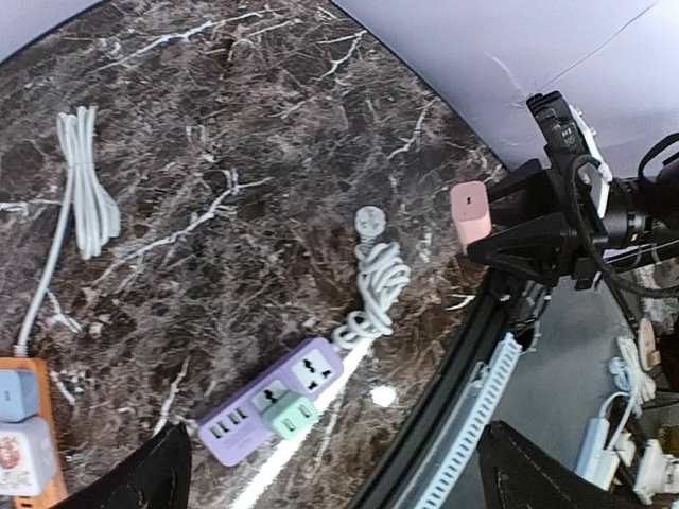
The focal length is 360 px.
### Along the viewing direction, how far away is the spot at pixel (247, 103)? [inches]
16.9 inches

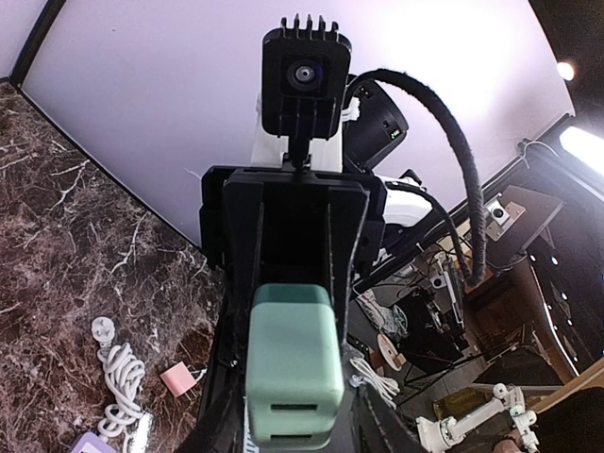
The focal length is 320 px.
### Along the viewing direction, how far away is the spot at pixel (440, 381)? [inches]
129.4 inches

